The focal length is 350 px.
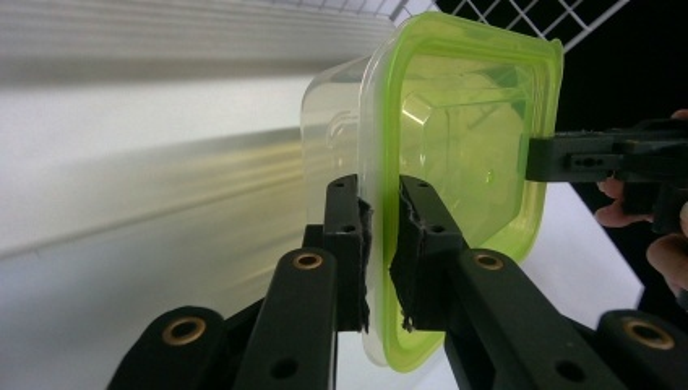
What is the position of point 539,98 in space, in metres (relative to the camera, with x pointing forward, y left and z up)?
(0.191, -0.106, 0.053)

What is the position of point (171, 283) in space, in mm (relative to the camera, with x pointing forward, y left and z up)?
(165, 81, -41)

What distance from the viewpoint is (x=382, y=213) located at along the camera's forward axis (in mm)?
96

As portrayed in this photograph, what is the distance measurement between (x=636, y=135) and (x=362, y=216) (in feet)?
0.589

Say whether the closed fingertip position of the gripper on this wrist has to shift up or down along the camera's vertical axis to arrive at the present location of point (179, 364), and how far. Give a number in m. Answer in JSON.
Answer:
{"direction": "down", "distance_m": 0.017}

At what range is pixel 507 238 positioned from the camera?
8.09 inches

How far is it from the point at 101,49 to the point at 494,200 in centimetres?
22.9

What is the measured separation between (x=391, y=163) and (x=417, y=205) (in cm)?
1.4

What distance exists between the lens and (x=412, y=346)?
111mm

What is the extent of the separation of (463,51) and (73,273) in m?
0.181

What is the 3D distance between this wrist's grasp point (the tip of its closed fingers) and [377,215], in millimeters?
17

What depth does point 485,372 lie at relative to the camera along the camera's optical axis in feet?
0.208

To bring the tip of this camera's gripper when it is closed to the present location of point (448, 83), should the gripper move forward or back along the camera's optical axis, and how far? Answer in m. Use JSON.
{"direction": "forward", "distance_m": 0.051}

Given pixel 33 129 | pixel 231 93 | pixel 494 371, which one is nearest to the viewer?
pixel 494 371

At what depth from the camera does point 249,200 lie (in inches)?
8.14

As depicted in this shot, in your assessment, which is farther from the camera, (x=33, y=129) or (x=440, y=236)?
(x=33, y=129)

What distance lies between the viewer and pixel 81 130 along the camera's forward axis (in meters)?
0.162

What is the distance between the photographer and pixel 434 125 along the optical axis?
0.165m

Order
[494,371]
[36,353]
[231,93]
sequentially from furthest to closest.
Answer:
[231,93]
[36,353]
[494,371]

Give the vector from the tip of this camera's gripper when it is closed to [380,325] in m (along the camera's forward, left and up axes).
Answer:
(-0.014, -0.001, -0.029)

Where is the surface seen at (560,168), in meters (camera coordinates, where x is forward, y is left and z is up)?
(0.186, -0.115, 0.014)

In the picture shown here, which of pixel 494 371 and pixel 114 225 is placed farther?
pixel 114 225

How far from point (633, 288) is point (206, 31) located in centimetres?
52.0

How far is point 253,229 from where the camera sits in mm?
200

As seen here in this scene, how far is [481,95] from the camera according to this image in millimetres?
178

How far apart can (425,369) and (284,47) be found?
245 mm
